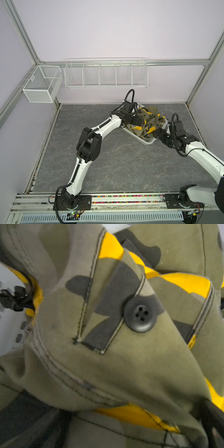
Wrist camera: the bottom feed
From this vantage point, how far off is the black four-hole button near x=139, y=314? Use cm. 7.0 cm.
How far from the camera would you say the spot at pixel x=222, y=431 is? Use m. It's about 0.065 m away.
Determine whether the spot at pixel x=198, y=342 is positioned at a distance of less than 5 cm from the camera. Nope.
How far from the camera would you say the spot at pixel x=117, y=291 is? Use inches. The spot at pixel x=117, y=291 sits about 2.9 in away.
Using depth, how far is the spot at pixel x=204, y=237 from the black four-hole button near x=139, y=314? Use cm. Best guess: 11.1 cm.
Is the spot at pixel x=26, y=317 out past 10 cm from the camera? Yep.
